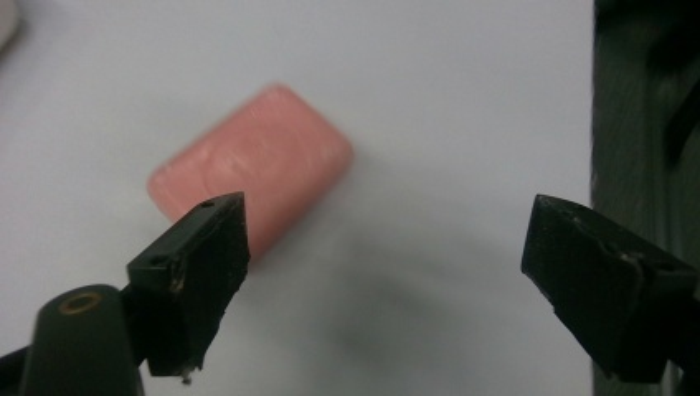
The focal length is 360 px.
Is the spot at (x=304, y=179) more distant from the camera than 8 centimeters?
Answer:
Yes.
